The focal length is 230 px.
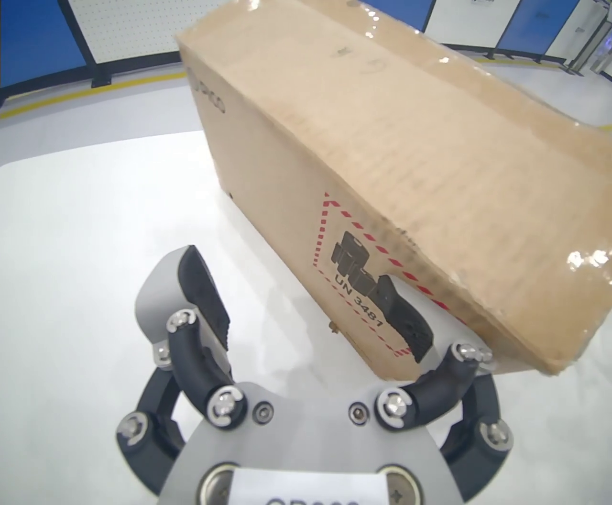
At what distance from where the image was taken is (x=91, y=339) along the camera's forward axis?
203 mm

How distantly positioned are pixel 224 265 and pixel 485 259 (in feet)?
0.766

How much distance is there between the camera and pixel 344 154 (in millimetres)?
107

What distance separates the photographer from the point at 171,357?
7.1 cm

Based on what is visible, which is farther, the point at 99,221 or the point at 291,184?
the point at 99,221

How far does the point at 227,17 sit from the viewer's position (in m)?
0.150

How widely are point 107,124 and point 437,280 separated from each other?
1.900m

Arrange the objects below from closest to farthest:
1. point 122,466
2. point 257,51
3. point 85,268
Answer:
1. point 257,51
2. point 122,466
3. point 85,268

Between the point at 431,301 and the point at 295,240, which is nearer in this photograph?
the point at 431,301

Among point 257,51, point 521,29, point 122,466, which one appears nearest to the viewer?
point 257,51

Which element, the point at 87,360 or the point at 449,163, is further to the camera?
the point at 87,360

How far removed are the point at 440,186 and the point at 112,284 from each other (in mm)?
303

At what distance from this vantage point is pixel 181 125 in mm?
1338

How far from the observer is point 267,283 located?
24.6cm

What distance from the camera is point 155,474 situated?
0.177ft

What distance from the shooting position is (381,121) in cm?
11.3

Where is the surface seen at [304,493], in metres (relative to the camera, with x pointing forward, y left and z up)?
(0.047, 0.002, -0.053)

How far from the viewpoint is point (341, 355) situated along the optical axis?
21.7cm

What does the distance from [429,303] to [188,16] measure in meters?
2.330

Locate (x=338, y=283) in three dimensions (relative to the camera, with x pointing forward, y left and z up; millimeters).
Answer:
(168, -20, -23)

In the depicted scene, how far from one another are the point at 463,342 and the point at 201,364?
0.088 metres

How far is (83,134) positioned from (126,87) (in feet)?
1.782

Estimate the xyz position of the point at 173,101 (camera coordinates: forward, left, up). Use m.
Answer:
(1.453, 0.920, 1.006)
